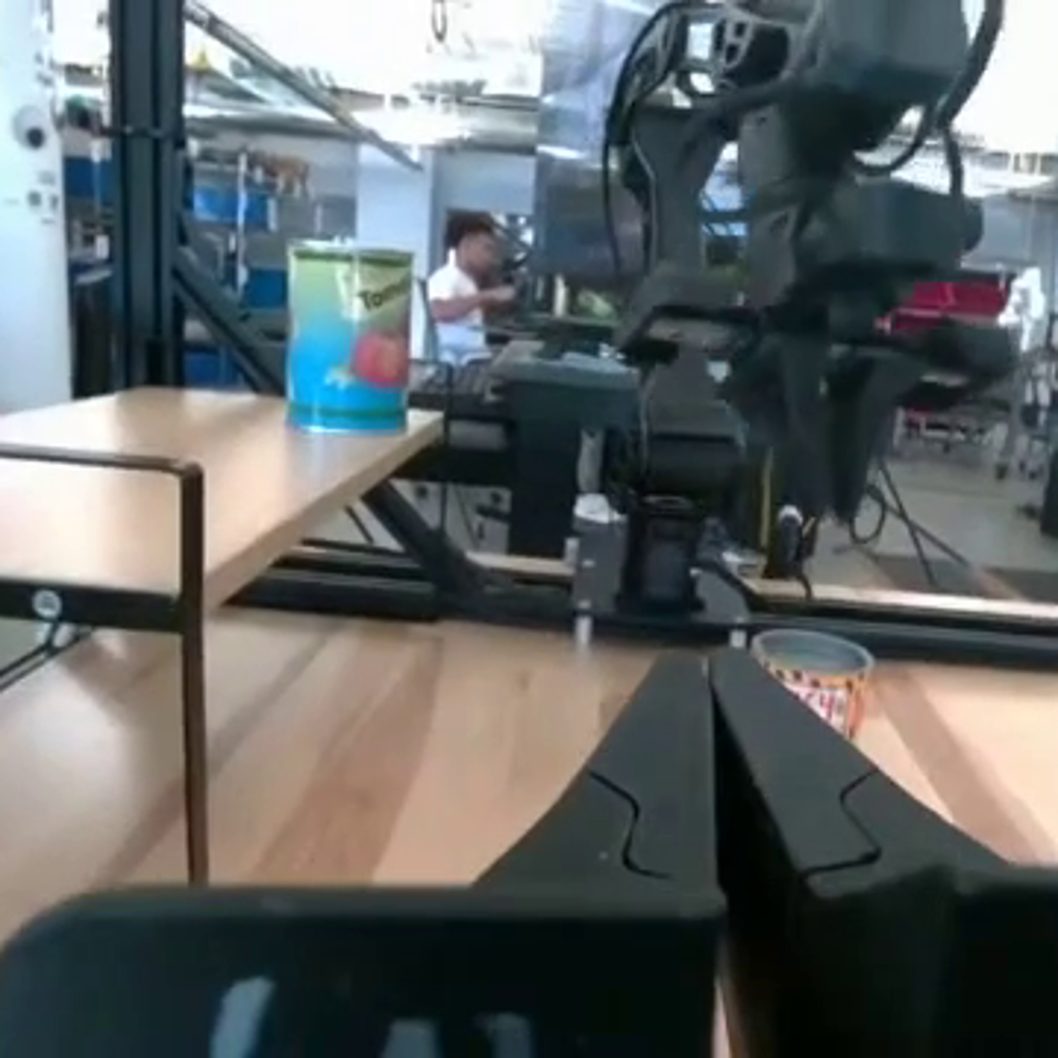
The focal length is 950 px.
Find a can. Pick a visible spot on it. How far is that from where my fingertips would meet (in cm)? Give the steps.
Where the fingertips would meet: pixel (695, 700), depth: about 10.9 cm
Can: pixel (354, 283), depth: about 49.4 cm
Ahead = object depth - fingertip depth = 49.4 - 10.9 = 38.5 cm
Right of the fingertips: about -14.0 cm
Down from the fingertips: about -15.1 cm
Distance = sqrt(ahead^2 + right^2 + down^2) = sqrt(38.5^2 + (-14.0)^2 + (-15.1)^2) = 43.7 cm
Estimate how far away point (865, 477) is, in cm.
42.3
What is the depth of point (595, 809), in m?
0.067
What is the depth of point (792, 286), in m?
0.410
